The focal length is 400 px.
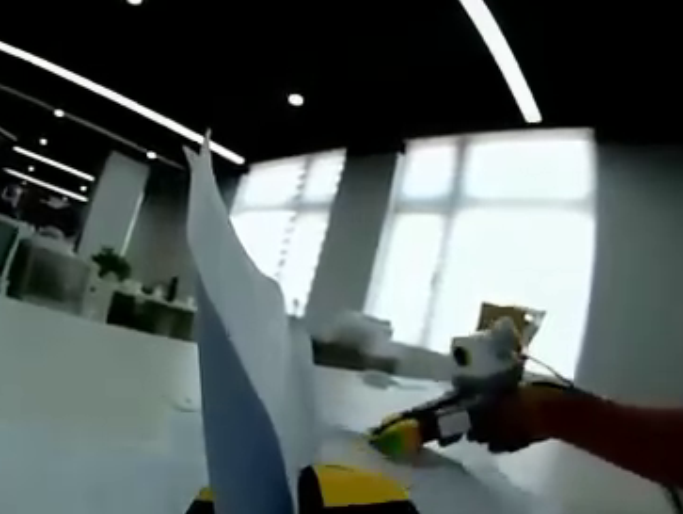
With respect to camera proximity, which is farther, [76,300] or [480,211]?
[480,211]

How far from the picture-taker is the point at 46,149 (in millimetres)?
4783

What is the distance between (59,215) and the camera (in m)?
4.25

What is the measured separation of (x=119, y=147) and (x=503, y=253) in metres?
5.28

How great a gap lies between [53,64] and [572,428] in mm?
4262

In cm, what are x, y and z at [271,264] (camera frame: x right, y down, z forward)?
(-73.1, 7.8, 414.3)

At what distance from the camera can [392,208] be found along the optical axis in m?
3.42

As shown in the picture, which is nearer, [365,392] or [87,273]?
[365,392]

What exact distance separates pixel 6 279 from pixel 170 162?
165.73 inches

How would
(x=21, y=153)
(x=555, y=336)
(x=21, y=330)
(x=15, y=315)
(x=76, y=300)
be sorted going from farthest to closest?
(x=21, y=153), (x=555, y=336), (x=76, y=300), (x=15, y=315), (x=21, y=330)

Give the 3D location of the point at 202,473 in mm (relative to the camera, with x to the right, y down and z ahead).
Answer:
(-110, 176, 273)

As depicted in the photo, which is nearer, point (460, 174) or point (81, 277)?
point (81, 277)

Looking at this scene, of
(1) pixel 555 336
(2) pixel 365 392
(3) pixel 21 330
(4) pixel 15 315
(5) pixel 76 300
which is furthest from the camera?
(1) pixel 555 336

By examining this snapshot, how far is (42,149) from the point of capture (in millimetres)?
4733

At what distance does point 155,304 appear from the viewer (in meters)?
3.15

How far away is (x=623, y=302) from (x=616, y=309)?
2.84 inches

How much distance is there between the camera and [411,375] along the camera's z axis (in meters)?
2.78

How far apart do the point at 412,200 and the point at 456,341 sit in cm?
298.6

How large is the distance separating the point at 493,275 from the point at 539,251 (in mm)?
377

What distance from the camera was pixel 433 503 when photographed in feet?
1.09

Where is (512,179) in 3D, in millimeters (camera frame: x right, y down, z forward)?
(1329, -599, 2823)

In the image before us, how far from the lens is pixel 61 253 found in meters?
1.91

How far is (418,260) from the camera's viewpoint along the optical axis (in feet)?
10.20
